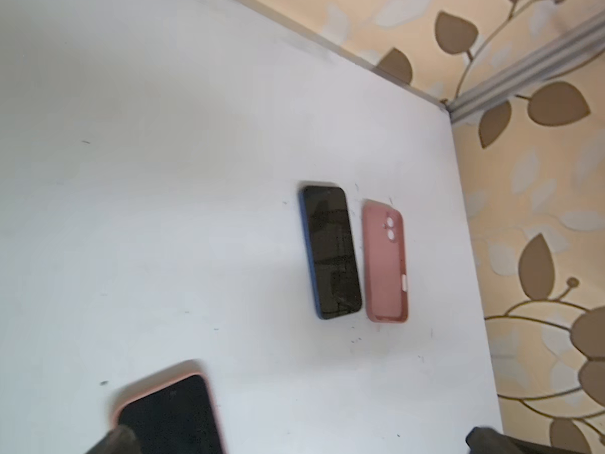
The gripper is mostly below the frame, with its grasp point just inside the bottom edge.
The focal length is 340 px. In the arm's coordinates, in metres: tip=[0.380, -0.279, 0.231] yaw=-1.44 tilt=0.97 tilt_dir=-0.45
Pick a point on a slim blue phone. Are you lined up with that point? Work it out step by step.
Slim blue phone: at (334, 277)
Going straight down, the gripper lands at: (123, 400)
Error right in the image ≈ 0.207 m
Error up in the image ≈ 0.115 m
Image right, in the arm's axes = (cos(yaw), sin(yaw)) = (cos(-1.44), sin(-1.44)) = (0.130, -0.991)
Image up, in the arm's axes = (-sin(yaw), cos(yaw)) = (0.991, 0.130)
Move = error right × image right + error up × image up = 0.207 × (0.130, -0.991) + 0.115 × (0.991, 0.130) = (0.141, -0.190) m
Target = tip + move = (0.380, -0.279) + (0.141, -0.190) = (0.521, -0.469) m
Length of the move = √(0.141² + (-0.190)²) = 0.237 m
Lined up (within 0.02 m)? 0.237 ≥ 0.02, so no
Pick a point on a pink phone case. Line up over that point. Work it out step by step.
Pink phone case: at (385, 266)
Going straight down, the gripper lands at: (123, 400)
Error right in the image ≈ 0.301 m
Error up in the image ≈ 0.143 m
Image right, in the arm's axes = (cos(yaw), sin(yaw)) = (cos(-1.44), sin(-1.44)) = (0.130, -0.991)
Image up, in the arm's axes = (-sin(yaw), cos(yaw)) = (0.991, 0.130)
Move = error right × image right + error up × image up = 0.301 × (0.130, -0.991) + 0.143 × (0.991, 0.130) = (0.181, -0.280) m
Target = tip + move = (0.380, -0.279) + (0.181, -0.280) = (0.561, -0.559) m
Length of the move = √(0.181² + (-0.280)²) = 0.333 m
Lined up before the move (within 0.02 m)? 0.333 ≥ 0.02, so no
